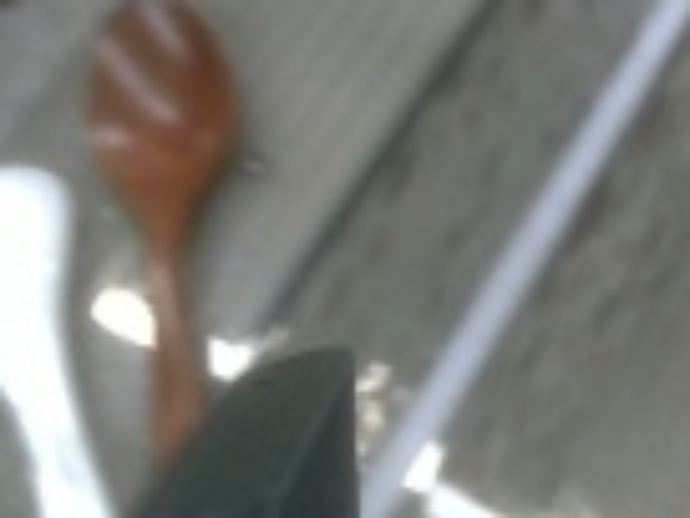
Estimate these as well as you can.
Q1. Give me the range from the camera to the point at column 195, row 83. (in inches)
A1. Roughly 12.1 in from the viewpoint.

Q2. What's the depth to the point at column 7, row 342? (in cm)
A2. About 28.9 cm from the camera.

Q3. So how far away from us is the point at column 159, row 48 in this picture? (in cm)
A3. It's about 31.1 cm away.

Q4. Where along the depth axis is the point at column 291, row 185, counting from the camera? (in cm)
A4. Estimated at 30.6 cm.

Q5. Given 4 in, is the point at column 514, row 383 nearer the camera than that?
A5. No

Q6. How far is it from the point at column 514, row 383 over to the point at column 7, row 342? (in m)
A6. It comes to 0.147 m.

